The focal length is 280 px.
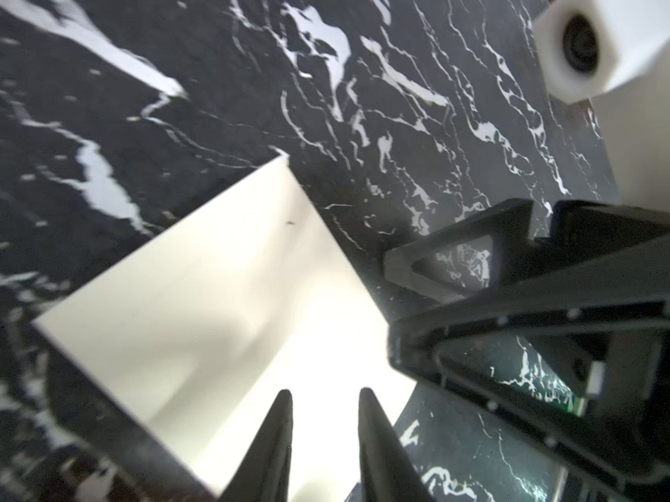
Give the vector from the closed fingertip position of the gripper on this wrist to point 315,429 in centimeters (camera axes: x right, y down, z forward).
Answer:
(-0.7, 3.2, 3.9)

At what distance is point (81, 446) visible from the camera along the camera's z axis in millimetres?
93

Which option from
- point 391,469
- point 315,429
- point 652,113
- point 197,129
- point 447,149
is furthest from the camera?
point 447,149

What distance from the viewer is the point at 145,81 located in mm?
104

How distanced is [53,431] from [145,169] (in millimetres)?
87

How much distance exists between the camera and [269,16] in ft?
0.42

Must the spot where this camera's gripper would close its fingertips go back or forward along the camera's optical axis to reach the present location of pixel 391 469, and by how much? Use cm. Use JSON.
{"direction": "back", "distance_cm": 3.3}

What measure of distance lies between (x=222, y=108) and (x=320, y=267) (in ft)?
0.26

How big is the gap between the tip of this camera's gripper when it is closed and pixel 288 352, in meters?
0.04

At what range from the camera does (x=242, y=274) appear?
0.12 m

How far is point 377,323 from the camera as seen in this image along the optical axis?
15.6 cm

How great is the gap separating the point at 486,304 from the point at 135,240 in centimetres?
11.9

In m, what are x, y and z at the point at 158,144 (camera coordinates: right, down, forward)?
(-0.069, -0.039, 0.106)

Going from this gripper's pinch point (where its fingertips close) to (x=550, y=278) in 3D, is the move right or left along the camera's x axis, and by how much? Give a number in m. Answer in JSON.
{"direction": "right", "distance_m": 0.060}

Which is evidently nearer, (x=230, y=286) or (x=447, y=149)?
(x=230, y=286)

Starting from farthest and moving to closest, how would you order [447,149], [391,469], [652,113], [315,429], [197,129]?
1. [447,149]
2. [315,429]
3. [197,129]
4. [652,113]
5. [391,469]

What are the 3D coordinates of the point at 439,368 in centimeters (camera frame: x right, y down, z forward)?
(3.0, 3.2, 8.3)

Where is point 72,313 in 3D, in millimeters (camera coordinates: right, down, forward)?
(-88, 20, 92)

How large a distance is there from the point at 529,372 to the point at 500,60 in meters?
0.24

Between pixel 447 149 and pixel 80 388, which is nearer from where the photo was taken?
pixel 80 388

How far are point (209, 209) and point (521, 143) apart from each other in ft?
0.82

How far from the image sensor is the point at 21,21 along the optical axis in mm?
88

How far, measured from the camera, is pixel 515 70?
236 millimetres

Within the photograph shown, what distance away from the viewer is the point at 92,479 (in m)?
0.09

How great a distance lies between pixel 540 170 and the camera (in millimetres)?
250

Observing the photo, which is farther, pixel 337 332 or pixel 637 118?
pixel 337 332

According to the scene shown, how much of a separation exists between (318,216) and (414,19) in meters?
0.14
